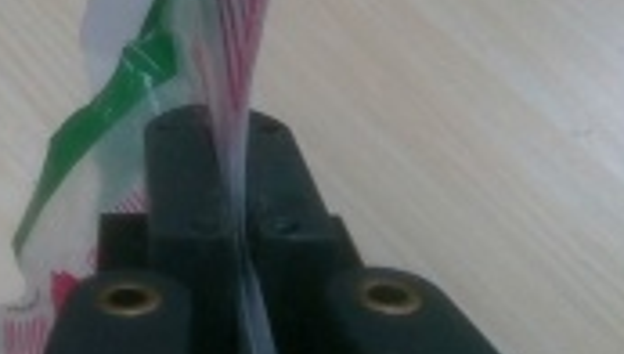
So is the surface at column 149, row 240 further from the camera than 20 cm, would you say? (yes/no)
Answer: no
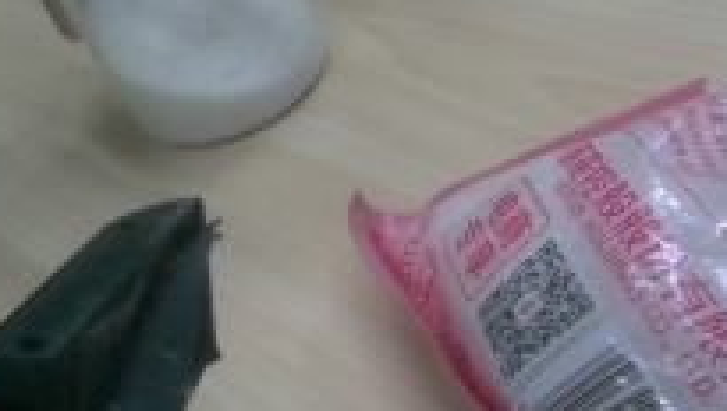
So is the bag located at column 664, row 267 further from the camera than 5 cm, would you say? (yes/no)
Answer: yes
